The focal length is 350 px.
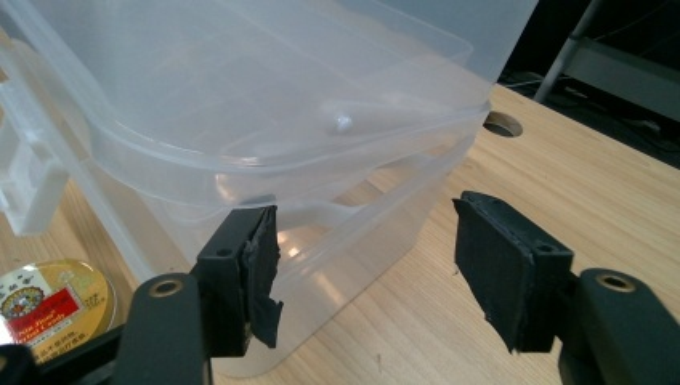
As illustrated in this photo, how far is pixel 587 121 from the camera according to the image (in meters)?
1.659

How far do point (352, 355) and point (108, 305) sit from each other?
13.8 centimetres

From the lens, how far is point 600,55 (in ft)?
4.345

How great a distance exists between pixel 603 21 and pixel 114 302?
184.7 cm

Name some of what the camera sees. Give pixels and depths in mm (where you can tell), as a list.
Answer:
- tin (50, 299): 183 mm
- box (265, 105)

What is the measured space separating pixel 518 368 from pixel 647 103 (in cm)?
158.6

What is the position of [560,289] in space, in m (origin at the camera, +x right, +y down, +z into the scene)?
(0.044, 0.019, 0.069)

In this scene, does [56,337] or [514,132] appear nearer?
[56,337]

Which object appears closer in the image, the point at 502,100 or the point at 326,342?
the point at 326,342

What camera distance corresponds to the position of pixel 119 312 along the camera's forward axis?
0.662 feet

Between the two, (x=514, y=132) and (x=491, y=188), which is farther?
(x=514, y=132)

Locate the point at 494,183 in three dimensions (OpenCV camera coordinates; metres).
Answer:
(0.143, -0.008, 0.319)

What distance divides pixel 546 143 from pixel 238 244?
0.392 meters

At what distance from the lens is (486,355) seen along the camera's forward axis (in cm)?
21.0

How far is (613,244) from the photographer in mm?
282

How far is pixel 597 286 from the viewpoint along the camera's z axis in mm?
62

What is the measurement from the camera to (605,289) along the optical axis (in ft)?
0.201

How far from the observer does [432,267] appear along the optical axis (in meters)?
0.250
